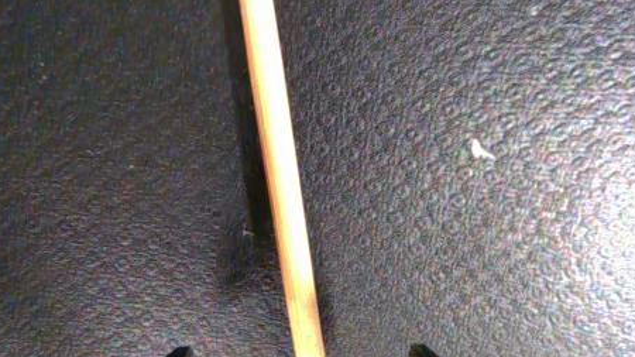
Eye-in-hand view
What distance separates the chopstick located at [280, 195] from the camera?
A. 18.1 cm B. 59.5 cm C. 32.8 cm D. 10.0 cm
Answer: D
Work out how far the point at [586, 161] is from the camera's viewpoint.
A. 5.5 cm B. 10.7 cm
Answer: B
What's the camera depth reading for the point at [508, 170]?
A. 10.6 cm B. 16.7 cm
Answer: A
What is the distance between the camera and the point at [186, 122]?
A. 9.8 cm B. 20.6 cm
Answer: A
